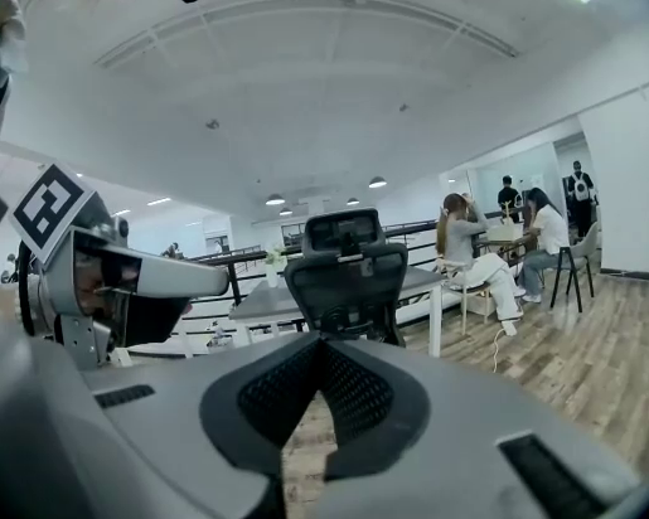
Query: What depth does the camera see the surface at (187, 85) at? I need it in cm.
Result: 154.6 cm
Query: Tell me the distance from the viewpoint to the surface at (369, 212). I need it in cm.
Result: 70.6 cm
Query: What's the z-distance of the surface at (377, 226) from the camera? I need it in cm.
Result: 74.5 cm
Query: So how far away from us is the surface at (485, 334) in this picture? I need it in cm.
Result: 137.5 cm
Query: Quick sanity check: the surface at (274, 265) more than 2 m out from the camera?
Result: no
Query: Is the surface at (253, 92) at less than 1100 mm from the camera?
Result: no
